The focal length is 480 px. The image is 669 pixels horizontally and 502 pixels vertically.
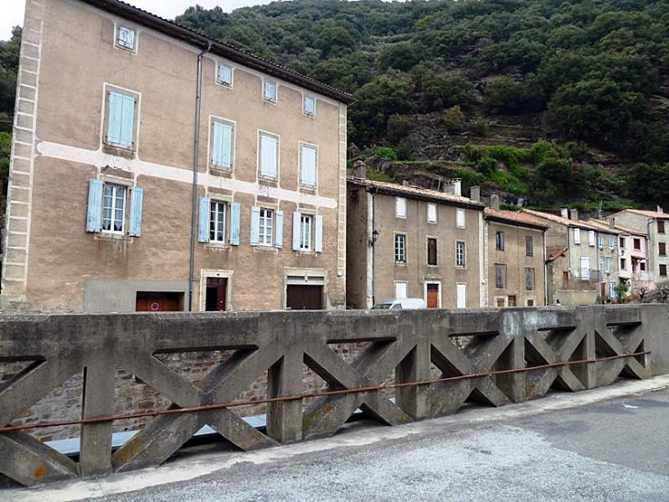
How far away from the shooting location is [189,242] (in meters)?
17.8

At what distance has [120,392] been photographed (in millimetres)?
11153

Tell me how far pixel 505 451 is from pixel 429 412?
4.21 ft

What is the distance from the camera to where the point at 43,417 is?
10.7 m

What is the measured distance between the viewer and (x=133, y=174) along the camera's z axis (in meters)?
16.8

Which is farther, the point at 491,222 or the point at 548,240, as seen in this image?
the point at 548,240

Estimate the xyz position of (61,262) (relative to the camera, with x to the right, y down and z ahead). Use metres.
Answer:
(-8.51, 0.34, 15.06)

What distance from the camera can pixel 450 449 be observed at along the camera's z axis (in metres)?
5.12

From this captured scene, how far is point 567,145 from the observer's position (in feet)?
240

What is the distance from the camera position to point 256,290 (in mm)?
19628

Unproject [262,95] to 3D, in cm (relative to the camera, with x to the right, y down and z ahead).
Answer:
(-304, -659, 2057)

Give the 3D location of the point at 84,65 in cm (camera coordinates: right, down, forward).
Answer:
(-820, -609, 1590)

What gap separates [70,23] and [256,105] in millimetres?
7149

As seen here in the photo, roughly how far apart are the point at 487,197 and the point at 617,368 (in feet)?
169

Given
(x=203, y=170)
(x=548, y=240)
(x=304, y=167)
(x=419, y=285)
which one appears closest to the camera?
(x=203, y=170)

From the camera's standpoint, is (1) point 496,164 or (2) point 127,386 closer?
(2) point 127,386

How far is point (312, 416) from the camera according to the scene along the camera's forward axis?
5.42 meters

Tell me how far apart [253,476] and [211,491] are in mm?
441

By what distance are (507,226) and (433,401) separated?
2944 centimetres

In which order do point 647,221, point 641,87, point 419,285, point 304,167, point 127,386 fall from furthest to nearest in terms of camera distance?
point 641,87 → point 647,221 → point 419,285 → point 304,167 → point 127,386

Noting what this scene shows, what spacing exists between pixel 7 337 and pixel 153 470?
1682mm

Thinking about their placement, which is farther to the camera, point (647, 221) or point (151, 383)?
point (647, 221)

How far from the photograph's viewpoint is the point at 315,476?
4.28m
